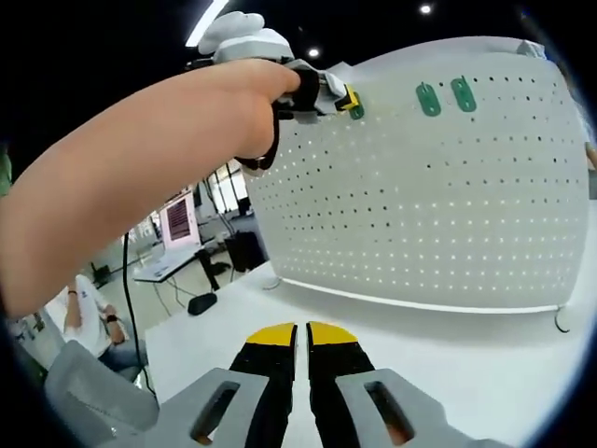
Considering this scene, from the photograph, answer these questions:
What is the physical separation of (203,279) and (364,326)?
3.172 meters

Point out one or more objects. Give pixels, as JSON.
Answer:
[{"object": "table", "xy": [466, 373]}]

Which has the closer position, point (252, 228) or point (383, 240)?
point (383, 240)

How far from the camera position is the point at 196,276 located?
10.168 feet

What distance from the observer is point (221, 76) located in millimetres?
66

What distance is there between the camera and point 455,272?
22.0 centimetres

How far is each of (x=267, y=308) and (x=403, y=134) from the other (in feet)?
1.396

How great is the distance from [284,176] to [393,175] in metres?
0.219

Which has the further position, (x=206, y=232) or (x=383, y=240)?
(x=206, y=232)

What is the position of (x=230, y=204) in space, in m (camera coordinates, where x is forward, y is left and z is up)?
(5.014, 1.892, 0.700)

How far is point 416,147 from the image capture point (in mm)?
206

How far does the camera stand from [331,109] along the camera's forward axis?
17.4 cm

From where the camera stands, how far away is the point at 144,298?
102.89 inches

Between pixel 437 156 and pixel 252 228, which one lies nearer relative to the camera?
pixel 437 156

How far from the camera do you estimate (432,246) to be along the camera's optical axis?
0.779 feet

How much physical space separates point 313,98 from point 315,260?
32.6cm

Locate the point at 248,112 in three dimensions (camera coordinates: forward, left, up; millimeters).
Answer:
(86, 27, 61)

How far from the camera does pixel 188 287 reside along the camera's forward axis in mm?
2713
